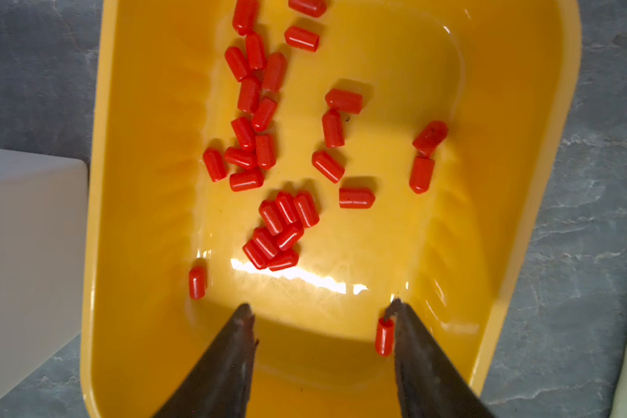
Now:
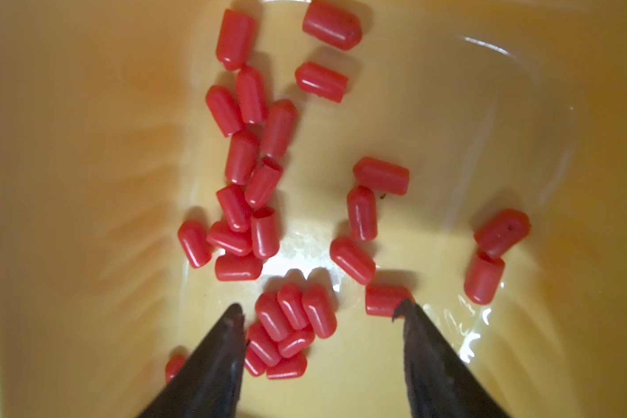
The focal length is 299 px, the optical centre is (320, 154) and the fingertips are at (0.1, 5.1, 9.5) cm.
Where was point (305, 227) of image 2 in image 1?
[294, 146]
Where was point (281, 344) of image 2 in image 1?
[278, 238]
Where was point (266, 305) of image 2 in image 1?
[266, 207]
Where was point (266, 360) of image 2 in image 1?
[268, 255]
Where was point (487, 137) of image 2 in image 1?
[413, 71]
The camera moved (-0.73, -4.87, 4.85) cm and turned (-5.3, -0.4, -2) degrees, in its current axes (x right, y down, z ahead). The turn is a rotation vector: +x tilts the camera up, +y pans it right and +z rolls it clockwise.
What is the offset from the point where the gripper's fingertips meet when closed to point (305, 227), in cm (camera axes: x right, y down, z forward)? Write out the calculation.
In image 1: (294, 146)
Lens distortion: small
Without the rotation = (294, 146) rotated by (5.3, 0.4, 2) degrees = (297, 117)
Parallax in y = 117 - 227 = -110 px
Pixels from centre = 117 - 154 = -37 px
Depth = (focal length * move down - pixels from centre * move ahead) / parallax = (299 * (-4.87) - (-37) * 4.85) / (-110) = (-1456.13 - (-179.45)) / (-110) = -1276.68 / (-110) = 11.6 cm
Right of the camera = (x - centre x) * depth / focal length = (305 - 320) * 11.6 / 299 = -0.6 cm
Down from the camera = (y - centre y) * depth / focal length = (227 - 154) * 11.6 / 299 = 2.8 cm
From the fingertips = (right, down, depth) - fingertips = (-0.6, 2.8, 11.6) - (0.1, 5.1, 9.5) = (-0.7, -2.3, 2.1) cm
Between the fingers? no
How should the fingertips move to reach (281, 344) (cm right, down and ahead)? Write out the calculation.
In image 1: (278, 238)
Lens distortion: small
Without the rotation = (278, 238) rotated by (5.3, 0.4, 2) degrees = (279, 207)
Parallax in y = 207 - 344 = -137 px
Pixels from centre = 207 - 154 = 53 px
Depth = (focal length * move down - pixels from centre * move ahead) / parallax = (299 * (-4.87) - 53 * 4.85) / (-137) = (-1456.13 - 257.05) / (-137) = -1713.18 / (-137) = 12.5 cm
Right of the camera ≈ -1.6 cm
Down from the camera ≈ 7.4 cm
From the fingertips = (right, down, depth) - fingertips = (-1.6, 7.4, 12.5) - (0.1, 5.1, 9.5) = (-1.7, 2.3, 3.0) cm
Between the fingers? no
